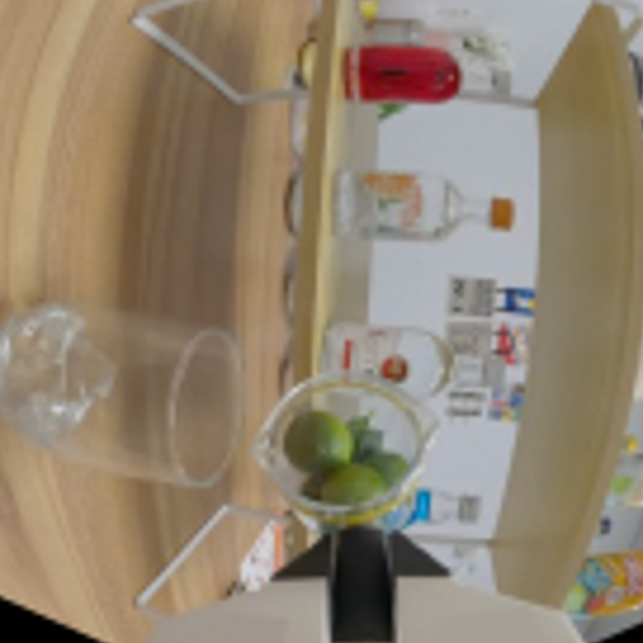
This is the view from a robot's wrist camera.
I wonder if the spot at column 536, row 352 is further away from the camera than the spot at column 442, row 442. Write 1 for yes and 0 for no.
0
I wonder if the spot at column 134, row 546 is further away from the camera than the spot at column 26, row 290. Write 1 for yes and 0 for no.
1
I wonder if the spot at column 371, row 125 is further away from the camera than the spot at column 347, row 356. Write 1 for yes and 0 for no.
1
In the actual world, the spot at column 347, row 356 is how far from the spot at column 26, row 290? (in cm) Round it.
19 centimetres
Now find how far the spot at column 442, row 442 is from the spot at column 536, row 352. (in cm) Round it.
186 centimetres
